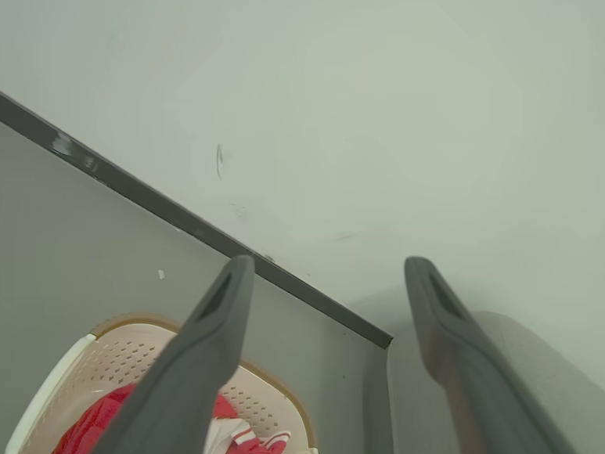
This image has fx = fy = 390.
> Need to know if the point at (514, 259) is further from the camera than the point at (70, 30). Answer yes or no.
yes
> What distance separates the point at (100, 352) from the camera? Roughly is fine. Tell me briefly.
Approximately 16in.
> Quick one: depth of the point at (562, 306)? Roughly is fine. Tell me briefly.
Around 29in.
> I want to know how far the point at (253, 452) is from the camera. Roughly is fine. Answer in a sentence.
Its depth is about 16in.
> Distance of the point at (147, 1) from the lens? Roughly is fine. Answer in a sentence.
The camera is 19in from the point at (147, 1).
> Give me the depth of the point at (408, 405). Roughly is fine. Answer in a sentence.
I'd estimate 24in.
